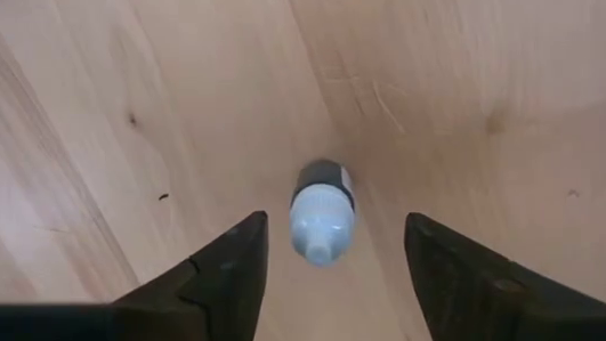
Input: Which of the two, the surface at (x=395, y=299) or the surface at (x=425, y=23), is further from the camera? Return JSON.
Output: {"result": "surface at (x=395, y=299)"}
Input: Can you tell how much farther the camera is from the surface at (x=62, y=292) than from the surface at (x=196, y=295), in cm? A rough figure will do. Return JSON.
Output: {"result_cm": 9}
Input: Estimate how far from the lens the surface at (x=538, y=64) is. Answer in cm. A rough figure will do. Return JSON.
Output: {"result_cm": 11}
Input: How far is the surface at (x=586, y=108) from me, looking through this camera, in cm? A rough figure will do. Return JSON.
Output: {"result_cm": 12}
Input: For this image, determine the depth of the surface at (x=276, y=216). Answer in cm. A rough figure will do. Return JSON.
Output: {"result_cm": 14}
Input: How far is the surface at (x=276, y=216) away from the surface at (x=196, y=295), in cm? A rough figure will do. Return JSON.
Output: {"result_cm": 7}
